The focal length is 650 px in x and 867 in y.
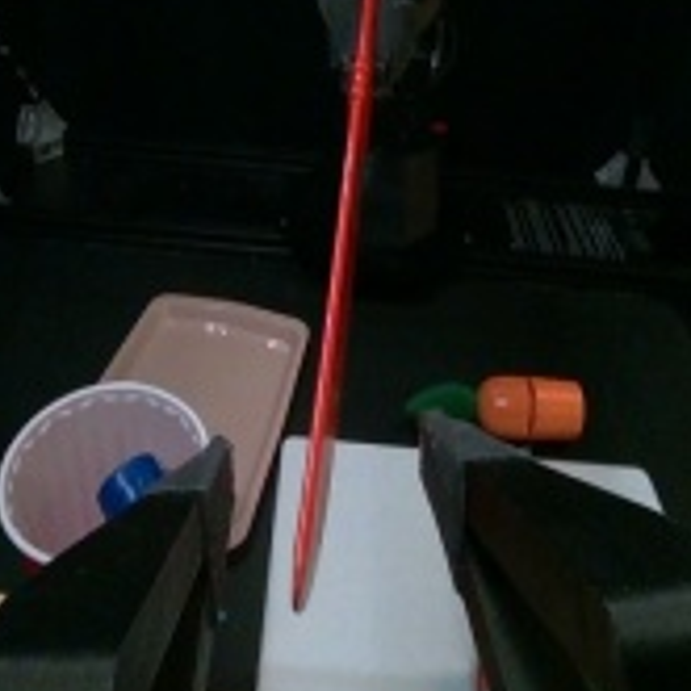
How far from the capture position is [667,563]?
0.08m

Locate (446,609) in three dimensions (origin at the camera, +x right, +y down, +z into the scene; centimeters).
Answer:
(6.0, 11.8, 38.8)

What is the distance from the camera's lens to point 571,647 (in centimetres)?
8.5

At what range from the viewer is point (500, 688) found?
0.363 feet

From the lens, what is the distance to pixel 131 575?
8.6 cm

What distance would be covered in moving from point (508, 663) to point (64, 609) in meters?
0.07

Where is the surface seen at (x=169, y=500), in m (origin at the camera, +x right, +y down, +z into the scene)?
(-0.030, 0.020, 0.110)

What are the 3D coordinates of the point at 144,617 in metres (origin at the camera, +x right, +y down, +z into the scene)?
(-0.025, 0.026, 0.080)

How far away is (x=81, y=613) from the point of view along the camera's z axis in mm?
78

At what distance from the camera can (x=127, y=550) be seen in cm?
9.3

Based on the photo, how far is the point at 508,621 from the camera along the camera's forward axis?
0.12 meters

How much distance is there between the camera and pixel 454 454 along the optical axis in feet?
0.41

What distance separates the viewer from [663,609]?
75 mm

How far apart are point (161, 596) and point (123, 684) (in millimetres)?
16
